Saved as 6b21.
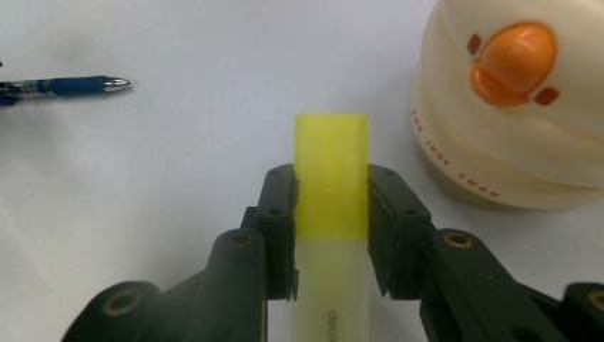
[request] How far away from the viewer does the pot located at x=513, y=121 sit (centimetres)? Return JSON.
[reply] {"result_cm": 9.5}
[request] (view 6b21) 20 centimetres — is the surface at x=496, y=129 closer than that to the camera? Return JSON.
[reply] {"result": true}
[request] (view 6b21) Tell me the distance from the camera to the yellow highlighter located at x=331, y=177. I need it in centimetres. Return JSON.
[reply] {"result_cm": 8.5}
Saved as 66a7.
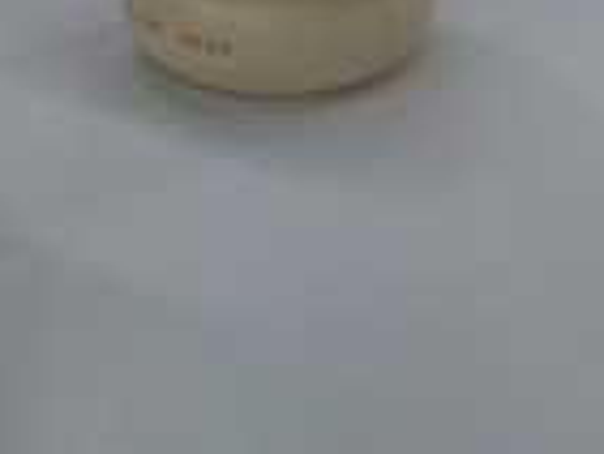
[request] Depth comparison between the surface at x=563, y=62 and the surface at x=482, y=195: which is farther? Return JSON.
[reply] {"result": "surface at x=563, y=62"}
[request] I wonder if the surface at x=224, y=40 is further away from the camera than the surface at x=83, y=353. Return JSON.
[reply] {"result": true}
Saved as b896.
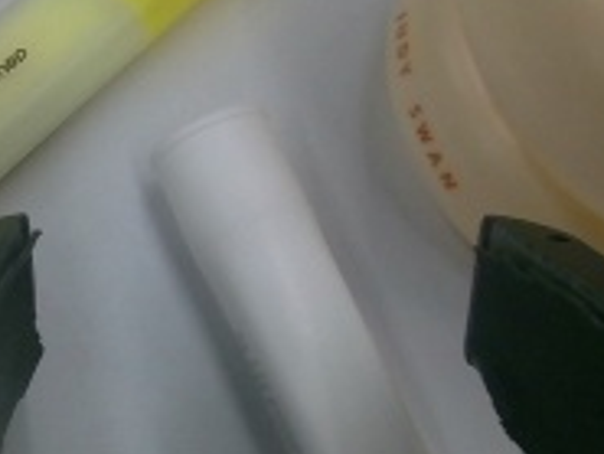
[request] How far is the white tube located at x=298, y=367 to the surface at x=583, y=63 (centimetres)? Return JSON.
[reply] {"result_cm": 6.3}
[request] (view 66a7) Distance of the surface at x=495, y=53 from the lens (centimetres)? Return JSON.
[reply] {"result_cm": 31.5}
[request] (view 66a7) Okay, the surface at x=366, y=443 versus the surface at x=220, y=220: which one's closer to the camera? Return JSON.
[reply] {"result": "surface at x=366, y=443"}
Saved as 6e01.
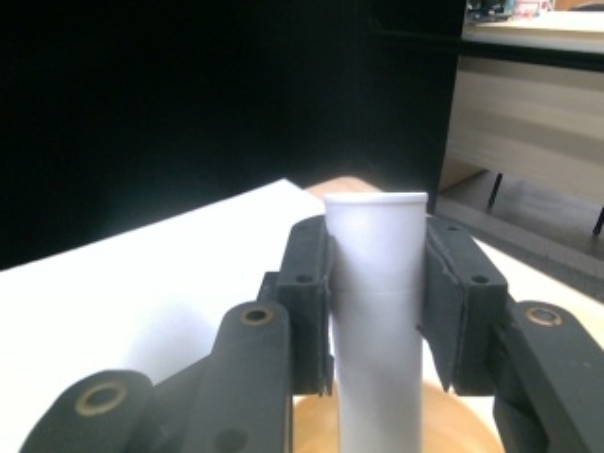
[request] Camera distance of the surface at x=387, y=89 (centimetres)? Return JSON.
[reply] {"result_cm": 120.3}
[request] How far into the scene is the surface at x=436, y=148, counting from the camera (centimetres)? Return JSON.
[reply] {"result_cm": 120.2}
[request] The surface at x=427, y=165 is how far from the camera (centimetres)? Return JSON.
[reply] {"result_cm": 124.1}
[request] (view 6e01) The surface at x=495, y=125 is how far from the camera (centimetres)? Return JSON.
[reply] {"result_cm": 138.9}
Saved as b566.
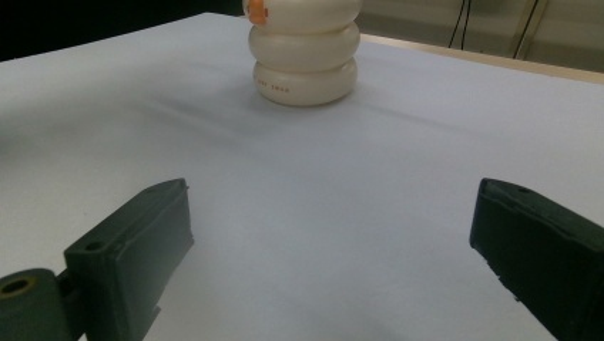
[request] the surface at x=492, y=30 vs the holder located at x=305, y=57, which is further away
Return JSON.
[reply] {"result": "surface at x=492, y=30"}
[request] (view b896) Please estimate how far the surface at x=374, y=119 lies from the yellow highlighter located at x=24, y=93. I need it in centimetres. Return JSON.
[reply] {"result_cm": 7.5}
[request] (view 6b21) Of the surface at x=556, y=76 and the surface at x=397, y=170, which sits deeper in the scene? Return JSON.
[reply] {"result": "surface at x=397, y=170"}
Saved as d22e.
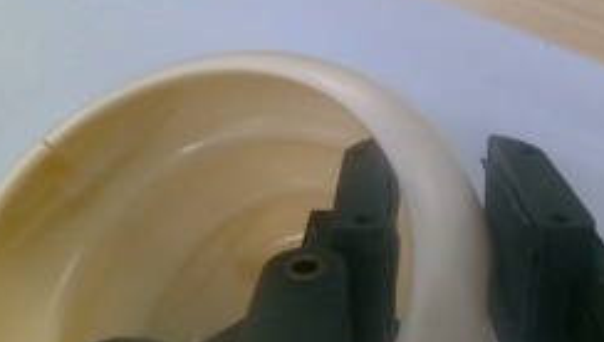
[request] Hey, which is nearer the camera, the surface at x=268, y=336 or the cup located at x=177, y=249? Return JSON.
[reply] {"result": "surface at x=268, y=336"}
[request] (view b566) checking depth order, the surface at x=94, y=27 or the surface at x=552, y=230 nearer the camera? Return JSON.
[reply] {"result": "surface at x=552, y=230"}
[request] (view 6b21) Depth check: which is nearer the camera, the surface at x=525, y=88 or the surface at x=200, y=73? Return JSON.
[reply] {"result": "surface at x=525, y=88"}
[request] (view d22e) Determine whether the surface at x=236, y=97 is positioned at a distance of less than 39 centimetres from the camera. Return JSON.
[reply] {"result": true}
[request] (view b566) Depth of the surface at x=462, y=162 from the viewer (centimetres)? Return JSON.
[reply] {"result_cm": 21.4}
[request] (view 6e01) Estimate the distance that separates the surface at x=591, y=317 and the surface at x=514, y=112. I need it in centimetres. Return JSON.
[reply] {"result_cm": 120.1}
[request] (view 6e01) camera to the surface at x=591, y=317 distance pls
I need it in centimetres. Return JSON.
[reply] {"result_cm": 30.7}
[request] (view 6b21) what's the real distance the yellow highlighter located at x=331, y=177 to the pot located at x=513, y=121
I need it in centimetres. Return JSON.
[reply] {"result_cm": 6.1}
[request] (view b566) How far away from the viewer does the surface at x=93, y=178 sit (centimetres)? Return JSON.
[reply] {"result_cm": 21.9}
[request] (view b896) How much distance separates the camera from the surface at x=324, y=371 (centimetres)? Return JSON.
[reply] {"result_cm": 12.1}
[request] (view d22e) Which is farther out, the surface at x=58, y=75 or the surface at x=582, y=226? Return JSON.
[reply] {"result": "surface at x=58, y=75"}
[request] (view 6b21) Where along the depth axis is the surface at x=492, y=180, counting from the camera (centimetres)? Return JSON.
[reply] {"result_cm": 12.5}
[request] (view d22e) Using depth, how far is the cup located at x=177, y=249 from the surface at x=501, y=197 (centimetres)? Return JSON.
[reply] {"result_cm": 12.5}
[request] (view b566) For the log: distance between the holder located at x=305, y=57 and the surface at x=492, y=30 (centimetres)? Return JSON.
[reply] {"result_cm": 135.6}
